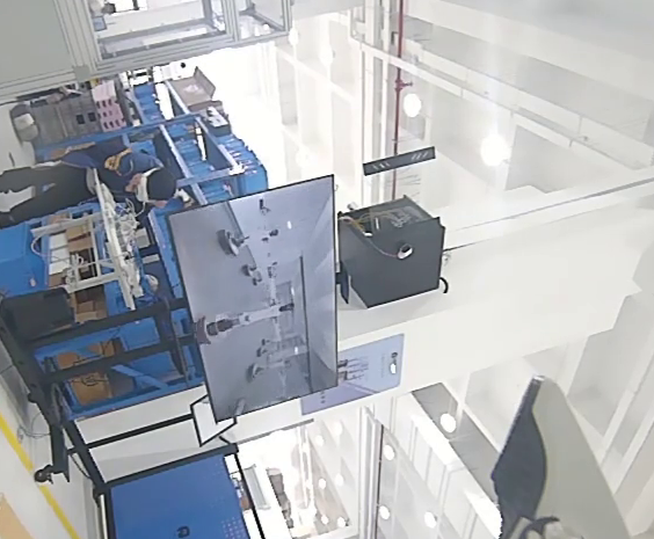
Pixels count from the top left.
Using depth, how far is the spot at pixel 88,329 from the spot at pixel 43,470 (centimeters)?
79.9 centimeters
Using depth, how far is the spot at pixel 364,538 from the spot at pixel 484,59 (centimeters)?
804.1 centimeters
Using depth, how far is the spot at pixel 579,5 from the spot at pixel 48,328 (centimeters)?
713.0 centimeters
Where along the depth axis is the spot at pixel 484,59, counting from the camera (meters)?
9.020 meters
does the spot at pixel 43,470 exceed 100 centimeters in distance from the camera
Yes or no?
Yes
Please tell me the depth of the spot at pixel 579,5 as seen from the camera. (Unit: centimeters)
720.8 centimeters
